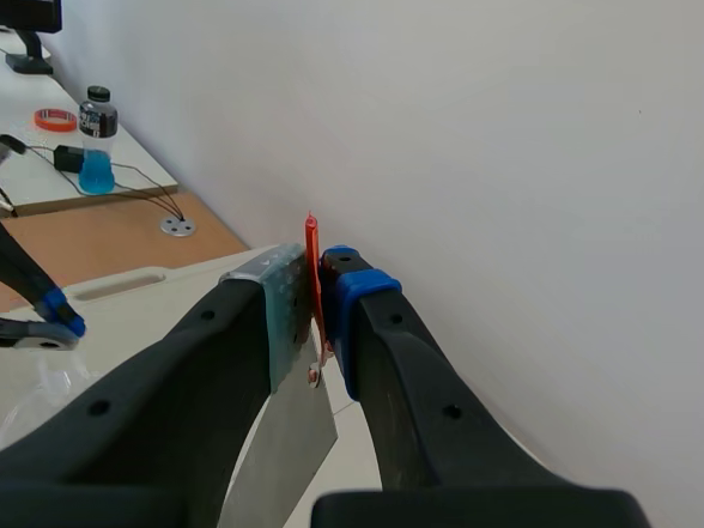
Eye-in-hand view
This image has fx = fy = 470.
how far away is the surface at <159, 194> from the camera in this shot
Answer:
110.7 cm
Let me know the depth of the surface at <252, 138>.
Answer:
94.5 cm
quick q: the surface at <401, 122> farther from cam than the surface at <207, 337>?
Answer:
Yes
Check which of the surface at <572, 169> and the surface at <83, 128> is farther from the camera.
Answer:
The surface at <83, 128>
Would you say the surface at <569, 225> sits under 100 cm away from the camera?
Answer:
Yes
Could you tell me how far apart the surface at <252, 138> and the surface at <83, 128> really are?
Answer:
33.8 cm
